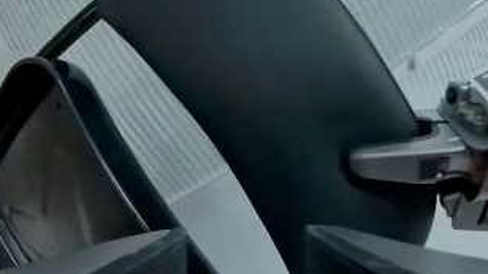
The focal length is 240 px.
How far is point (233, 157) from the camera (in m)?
0.230
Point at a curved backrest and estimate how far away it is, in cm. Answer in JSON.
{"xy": [254, 43], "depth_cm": 21.4}
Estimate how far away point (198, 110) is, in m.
0.229
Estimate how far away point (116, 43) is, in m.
0.513
